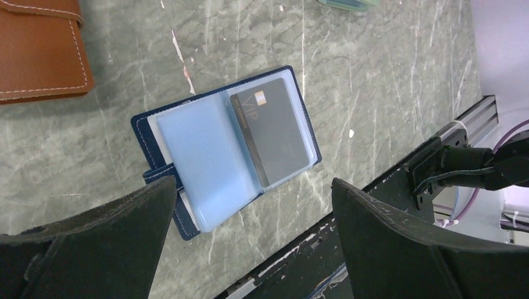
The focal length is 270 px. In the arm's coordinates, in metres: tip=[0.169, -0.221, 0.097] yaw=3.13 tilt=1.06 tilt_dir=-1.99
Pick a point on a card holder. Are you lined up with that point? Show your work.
Card holder: pixel (206, 156)
Where the gripper would land if lowered straight down: (205, 176)
Offset right in the picture ≈ 0.001 m
Offset up in the picture ≈ 0.015 m
Picture right, in the arm's axes = (cos(yaw), sin(yaw)) = (cos(3.13), sin(3.13)) = (-1.000, 0.012)
Picture up, in the arm's axes = (-sin(yaw), cos(yaw)) = (-0.012, -1.000)
Move = offset right × picture right + offset up × picture up = 0.001 × (-1.000, 0.012) + 0.015 × (-0.012, -1.000) = (-0.001, -0.015) m
New position = tip + move = (0.169, -0.221) + (-0.001, -0.015) = (0.168, -0.236) m
Length of the move = √((-0.001)² + (-0.015)²) = 0.015 m
Lined up (within 0.02 m)? 0.015 < 0.02, so yes
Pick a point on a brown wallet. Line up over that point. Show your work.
Brown wallet: pixel (38, 50)
Where the gripper would land if lowered straight down: (205, 176)
Offset right in the picture ≈ -0.100 m
Offset up in the picture ≈ 0.069 m
Picture right, in the arm's axes = (cos(yaw), sin(yaw)) = (cos(3.13), sin(3.13)) = (-1.000, 0.012)
Picture up, in the arm's axes = (-sin(yaw), cos(yaw)) = (-0.012, -1.000)
Move = offset right × picture right + offset up × picture up = -0.100 × (-1.000, 0.012) + 0.069 × (-0.012, -1.000) = (0.099, -0.070) m
New position = tip + move = (0.169, -0.221) + (0.099, -0.070) = (0.268, -0.291) m
Length of the move = √(0.099² + (-0.070)²) = 0.121 m
Lined up to begin with (within 0.02 m)? 0.121 ≥ 0.02, so no
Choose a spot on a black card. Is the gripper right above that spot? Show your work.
Black card: pixel (271, 137)
Where the gripper would land if lowered straight down: (205, 176)
Offset right in the picture ≈ 0.061 m
Offset up in the picture ≈ 0.033 m
Picture right, in the arm's axes = (cos(yaw), sin(yaw)) = (cos(3.13), sin(3.13)) = (-1.000, 0.012)
Picture up, in the arm's axes = (-sin(yaw), cos(yaw)) = (-0.012, -1.000)
Move = offset right × picture right + offset up × picture up = 0.061 × (-1.000, 0.012) + 0.033 × (-0.012, -1.000) = (-0.061, -0.032) m
New position = tip + move = (0.169, -0.221) + (-0.061, -0.032) = (0.108, -0.253) m
Length of the move = √((-0.061)² + (-0.032)²) = 0.069 m
Lined up (within 0.02 m)? 0.069 ≥ 0.02, so no
